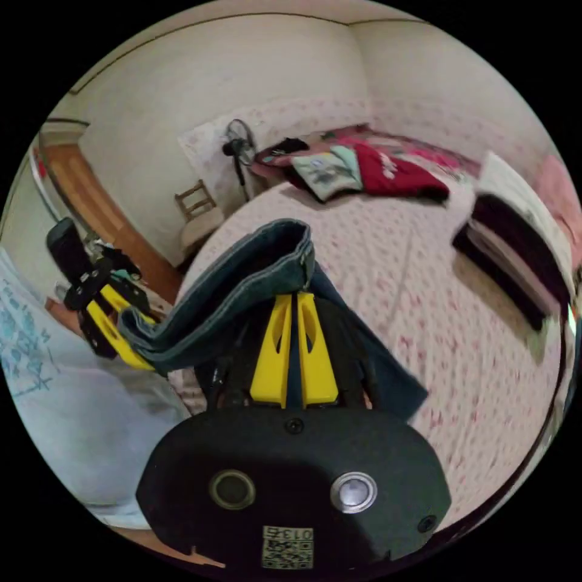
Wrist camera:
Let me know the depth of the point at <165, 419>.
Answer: 23.9 cm.
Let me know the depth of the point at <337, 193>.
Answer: 52.2 cm.
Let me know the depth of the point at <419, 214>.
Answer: 40.1 cm.
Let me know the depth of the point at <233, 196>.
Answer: 153.7 cm.
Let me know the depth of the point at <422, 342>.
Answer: 23.8 cm.
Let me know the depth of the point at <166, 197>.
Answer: 121.9 cm.
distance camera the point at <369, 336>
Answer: 24.7 cm.
